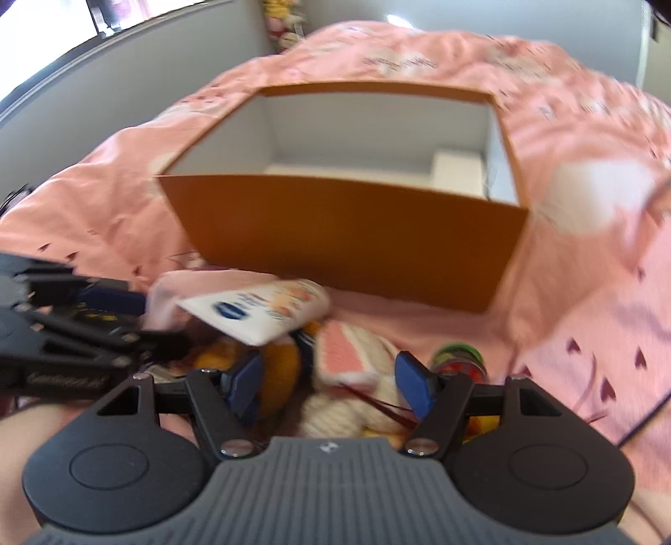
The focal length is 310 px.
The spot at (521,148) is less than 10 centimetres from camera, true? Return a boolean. false
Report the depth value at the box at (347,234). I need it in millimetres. I'd estimate 227 millimetres.
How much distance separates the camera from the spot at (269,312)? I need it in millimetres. It's roughly 182 millimetres from the lens.
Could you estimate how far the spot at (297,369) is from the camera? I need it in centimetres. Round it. It's about 19 centimetres away.
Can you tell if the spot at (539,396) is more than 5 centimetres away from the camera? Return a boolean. true
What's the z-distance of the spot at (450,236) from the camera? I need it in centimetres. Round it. 20 centimetres from the camera.
